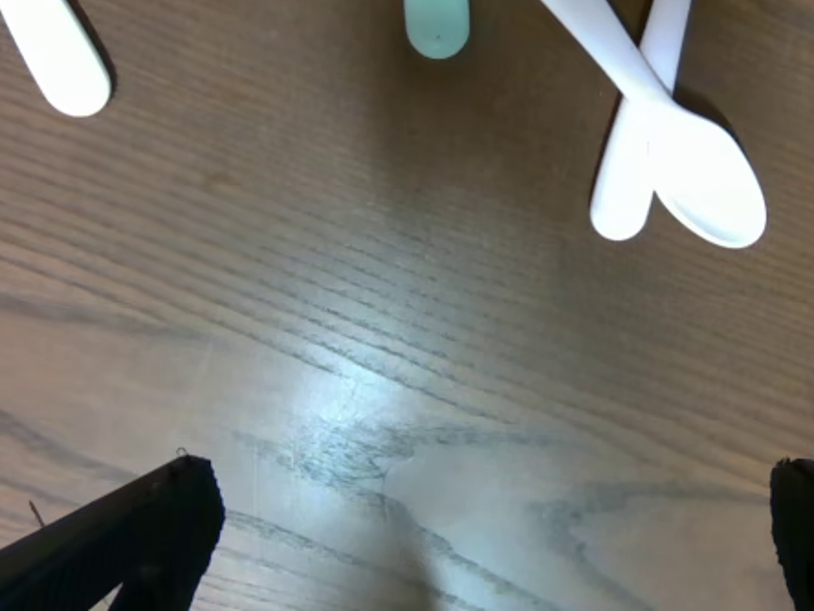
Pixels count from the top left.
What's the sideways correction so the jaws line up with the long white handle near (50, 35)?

0.148 metres left

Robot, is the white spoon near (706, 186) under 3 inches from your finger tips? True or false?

false

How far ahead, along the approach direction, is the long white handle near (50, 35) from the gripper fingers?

0.145 metres

